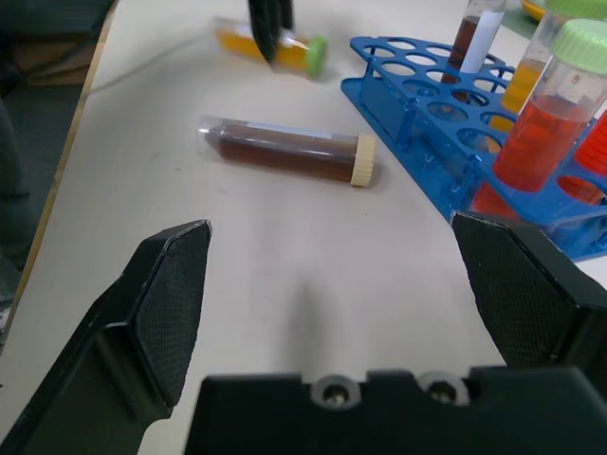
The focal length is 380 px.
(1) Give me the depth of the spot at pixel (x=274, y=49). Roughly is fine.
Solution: Roughly 0.34 m.
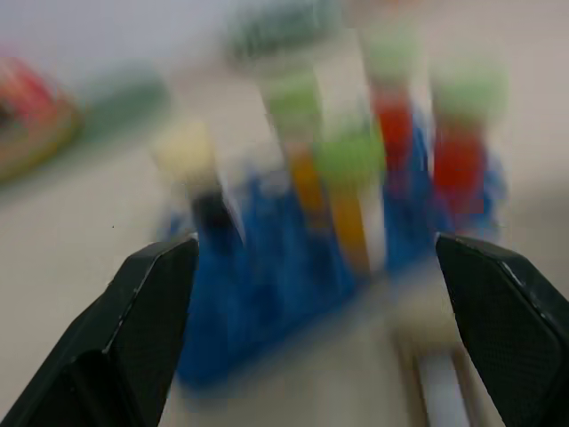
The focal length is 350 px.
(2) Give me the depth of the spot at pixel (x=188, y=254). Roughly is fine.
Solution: Roughly 0.09 m.
